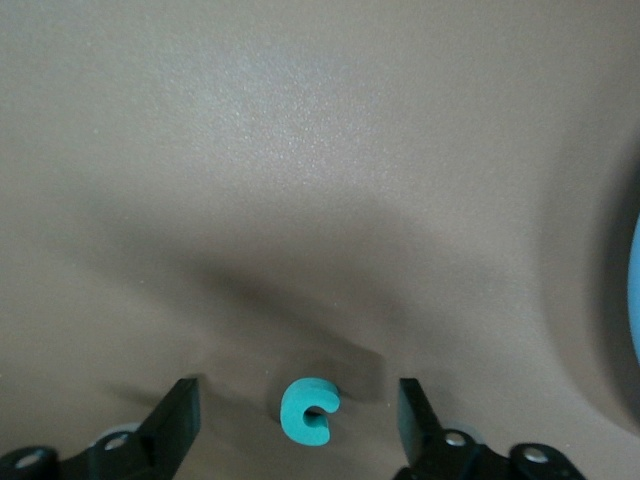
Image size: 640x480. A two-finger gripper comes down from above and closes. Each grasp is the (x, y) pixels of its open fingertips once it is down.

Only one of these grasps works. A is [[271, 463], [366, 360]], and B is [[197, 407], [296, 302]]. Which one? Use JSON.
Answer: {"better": "A", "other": "misses"}

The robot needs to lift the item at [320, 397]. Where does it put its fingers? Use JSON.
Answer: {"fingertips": [[256, 411], [363, 405]]}

